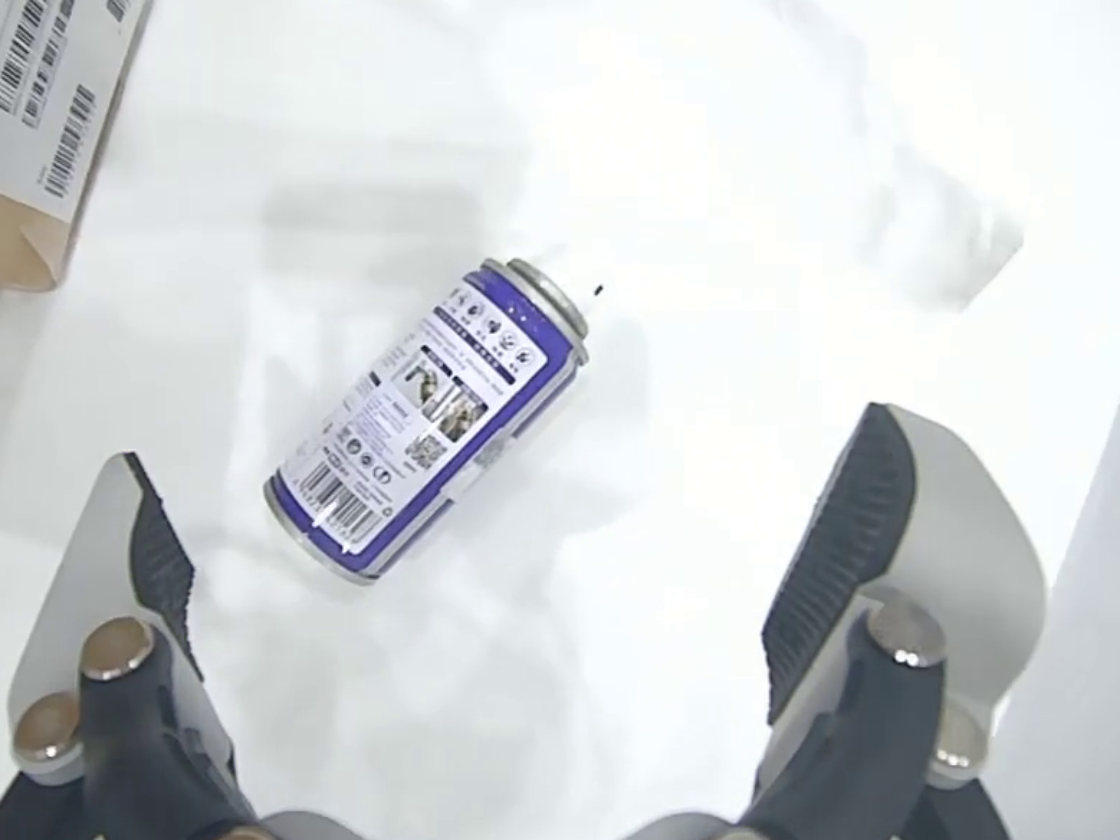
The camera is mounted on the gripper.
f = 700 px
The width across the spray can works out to 0.041 metres.
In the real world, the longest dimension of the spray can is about 0.097 metres.
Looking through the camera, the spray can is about 0.186 metres away.
